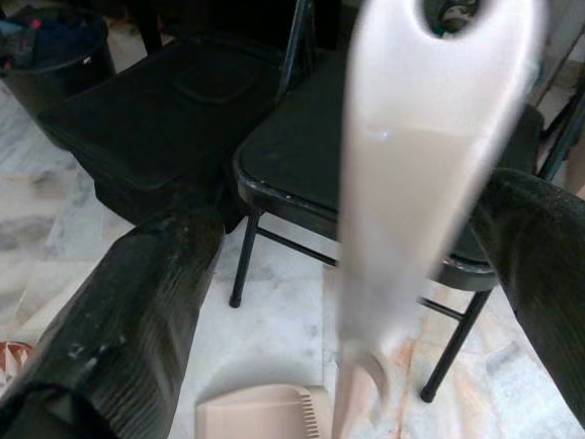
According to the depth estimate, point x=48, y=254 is 0.920 meters from the camera.
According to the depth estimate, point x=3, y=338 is 0.818 meters from the camera.
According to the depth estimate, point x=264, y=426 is 0.706 meters from the camera.
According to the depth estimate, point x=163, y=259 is 0.070 meters from the camera.
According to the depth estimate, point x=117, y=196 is 0.888 meters from the camera.
